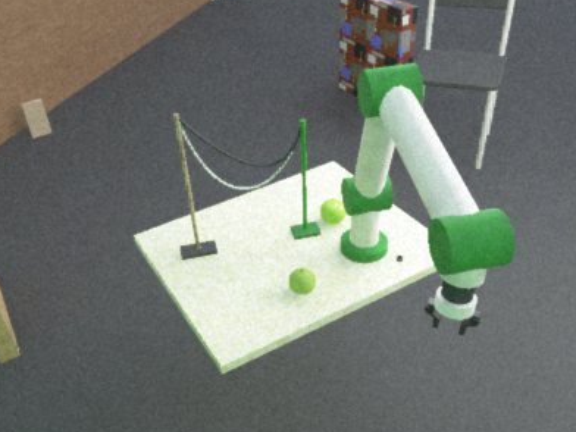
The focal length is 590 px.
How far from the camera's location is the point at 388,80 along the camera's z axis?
3.973 ft

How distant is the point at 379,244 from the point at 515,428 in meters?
0.831

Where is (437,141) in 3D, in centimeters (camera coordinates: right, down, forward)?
(27.6, -13.7, 112.6)

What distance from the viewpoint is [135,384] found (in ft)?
6.887

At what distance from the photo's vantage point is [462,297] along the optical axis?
3.449ft

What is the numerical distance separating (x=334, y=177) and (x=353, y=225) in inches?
15.97

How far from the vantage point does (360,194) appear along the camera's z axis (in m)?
1.489

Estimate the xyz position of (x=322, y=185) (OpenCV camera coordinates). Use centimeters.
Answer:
(11.0, -9.6, 191.3)

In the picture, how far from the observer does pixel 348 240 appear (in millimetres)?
1628

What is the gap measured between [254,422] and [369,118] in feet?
3.782

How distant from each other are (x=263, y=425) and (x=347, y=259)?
71.0cm

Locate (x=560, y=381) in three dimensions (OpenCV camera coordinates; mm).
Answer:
(929, 566, 2064)

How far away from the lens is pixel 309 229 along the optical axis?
170.4cm

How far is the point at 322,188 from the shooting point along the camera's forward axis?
6.233 ft

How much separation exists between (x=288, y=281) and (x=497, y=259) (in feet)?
2.023

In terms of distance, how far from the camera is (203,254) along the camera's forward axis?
5.391ft

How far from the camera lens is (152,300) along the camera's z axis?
8.040 feet
